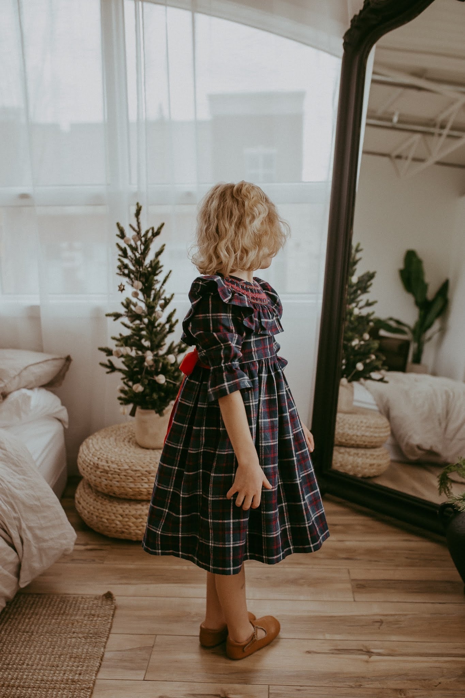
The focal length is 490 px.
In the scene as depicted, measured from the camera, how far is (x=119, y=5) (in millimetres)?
1934

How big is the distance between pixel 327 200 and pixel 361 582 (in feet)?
4.86

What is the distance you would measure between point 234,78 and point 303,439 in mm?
1571

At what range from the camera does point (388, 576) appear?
163 cm

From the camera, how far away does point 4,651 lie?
4.22ft

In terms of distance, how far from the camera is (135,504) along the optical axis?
179 cm

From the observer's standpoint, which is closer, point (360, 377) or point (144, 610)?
point (144, 610)

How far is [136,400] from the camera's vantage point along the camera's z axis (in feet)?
6.07

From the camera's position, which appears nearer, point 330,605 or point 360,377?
point 330,605

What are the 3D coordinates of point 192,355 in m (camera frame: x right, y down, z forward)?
(-0.10, 0.02, 1.17)

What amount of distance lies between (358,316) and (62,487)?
1.49 metres

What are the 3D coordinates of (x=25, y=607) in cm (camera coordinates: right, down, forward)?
(-62, 77, 146)

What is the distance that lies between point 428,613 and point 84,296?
70.3 inches

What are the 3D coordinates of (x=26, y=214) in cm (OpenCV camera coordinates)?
(-91, -59, 214)

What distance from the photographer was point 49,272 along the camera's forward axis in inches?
85.9

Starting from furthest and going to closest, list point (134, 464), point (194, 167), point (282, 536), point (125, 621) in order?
point (194, 167), point (134, 464), point (125, 621), point (282, 536)

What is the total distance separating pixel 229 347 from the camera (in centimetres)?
104

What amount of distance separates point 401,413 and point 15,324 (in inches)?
67.9

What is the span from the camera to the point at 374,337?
1.92 metres

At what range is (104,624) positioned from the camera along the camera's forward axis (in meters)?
1.39

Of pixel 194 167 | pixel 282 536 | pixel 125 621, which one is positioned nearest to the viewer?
pixel 282 536

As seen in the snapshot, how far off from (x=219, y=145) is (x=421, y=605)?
1853 millimetres

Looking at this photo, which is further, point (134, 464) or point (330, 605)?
point (134, 464)
